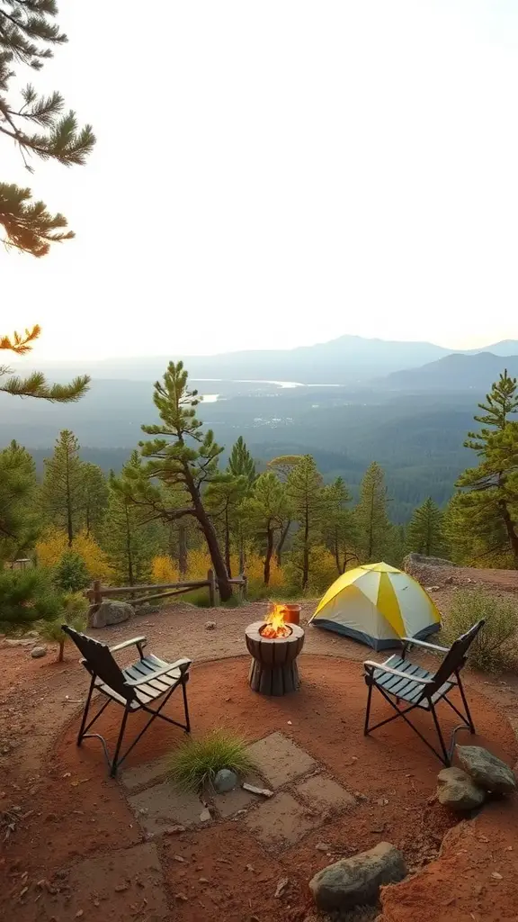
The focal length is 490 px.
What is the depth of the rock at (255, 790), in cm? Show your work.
Edges: (241, 786), (273, 795)
Real span: about 30.2 cm
Span in the image = sqrt((273 - 241)^2 + (795 - 786)^2) = 33 px
Depth = focal length * real span / span in the image = 490 * 30.2 / 33 = 448.4 cm
